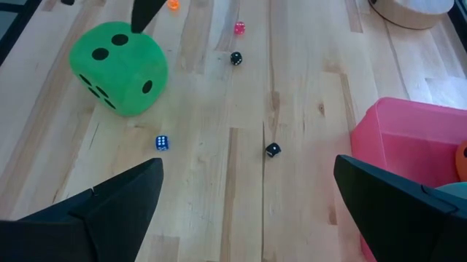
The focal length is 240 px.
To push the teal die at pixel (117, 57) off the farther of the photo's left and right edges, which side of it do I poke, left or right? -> left
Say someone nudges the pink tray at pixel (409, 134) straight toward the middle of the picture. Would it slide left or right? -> left
